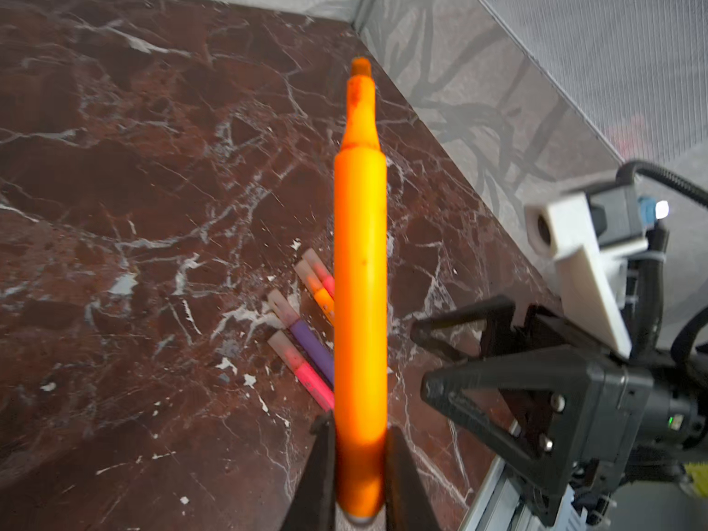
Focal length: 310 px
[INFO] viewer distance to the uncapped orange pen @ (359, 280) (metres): 0.081
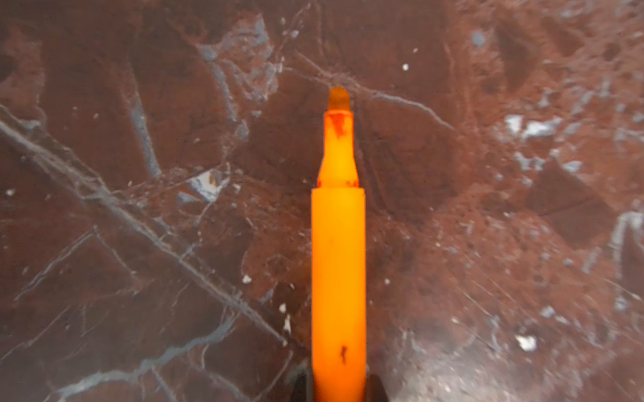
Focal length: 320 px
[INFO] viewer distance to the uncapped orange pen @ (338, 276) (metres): 0.084
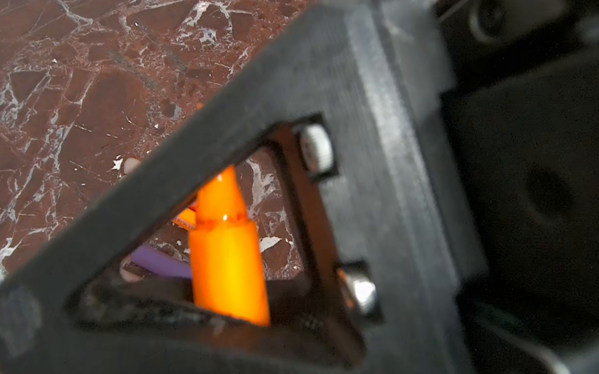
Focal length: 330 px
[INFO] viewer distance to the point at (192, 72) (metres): 0.359
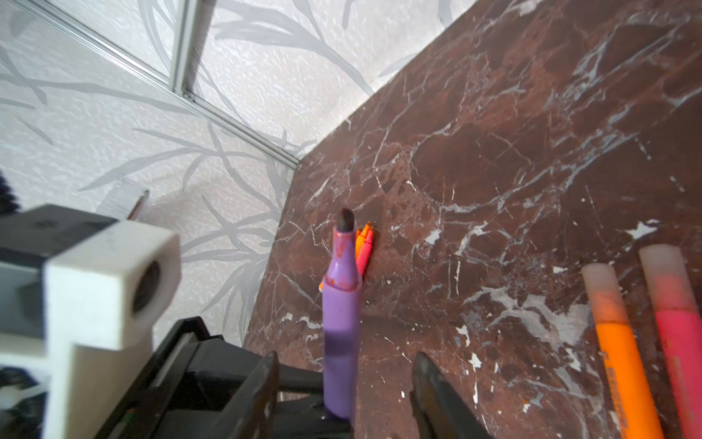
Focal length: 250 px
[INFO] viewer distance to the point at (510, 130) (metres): 0.263
